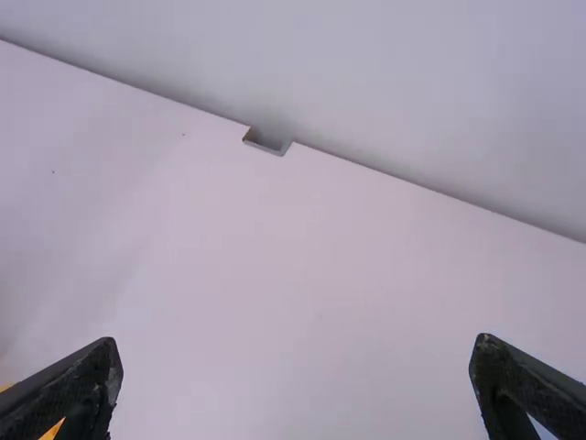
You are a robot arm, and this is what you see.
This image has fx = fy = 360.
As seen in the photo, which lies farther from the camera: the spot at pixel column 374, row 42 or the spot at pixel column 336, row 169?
the spot at pixel column 336, row 169
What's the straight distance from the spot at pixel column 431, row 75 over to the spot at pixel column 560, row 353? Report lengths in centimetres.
30.2 cm
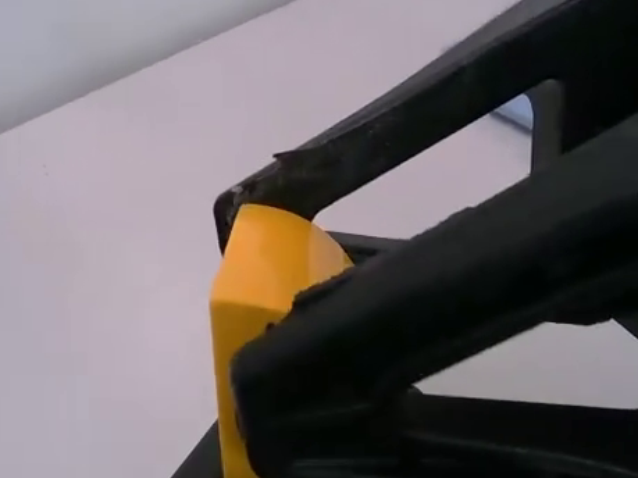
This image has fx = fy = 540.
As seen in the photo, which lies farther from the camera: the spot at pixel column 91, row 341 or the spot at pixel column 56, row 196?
the spot at pixel column 56, row 196
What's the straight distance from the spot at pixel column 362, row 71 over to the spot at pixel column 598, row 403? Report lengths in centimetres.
32.2 cm
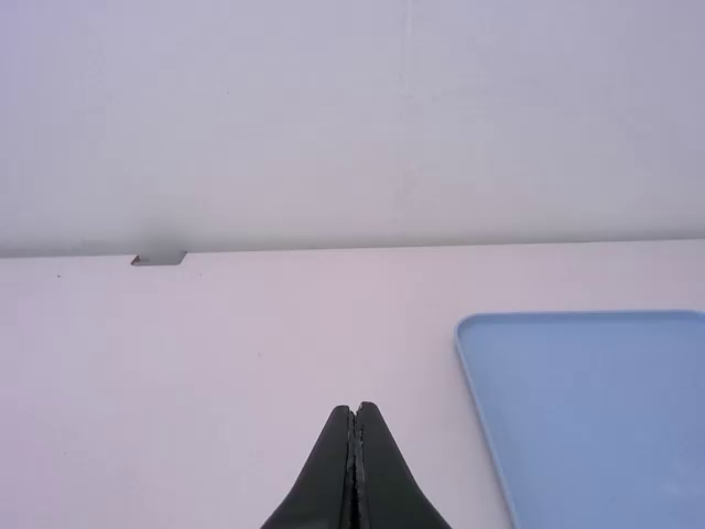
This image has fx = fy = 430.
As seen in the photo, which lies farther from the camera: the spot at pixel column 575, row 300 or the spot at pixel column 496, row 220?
the spot at pixel column 496, row 220
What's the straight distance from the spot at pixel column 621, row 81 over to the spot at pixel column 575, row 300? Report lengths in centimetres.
26.7 cm
